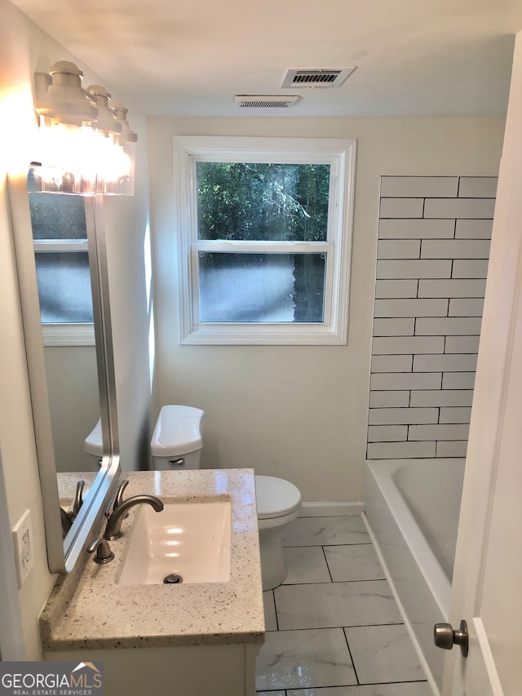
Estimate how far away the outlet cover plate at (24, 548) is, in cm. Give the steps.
Edge pixels: (28, 510), (20, 587)
True size ≈ 16.4 cm
Size in pixels = √((28 − 20)² + (587 − 510)²) = 77 px
Focal length ≈ 530 px
Depth = focal length × true size ÷ size in pixels = 530 × 16.4 ÷ 77 = 112.9 cm
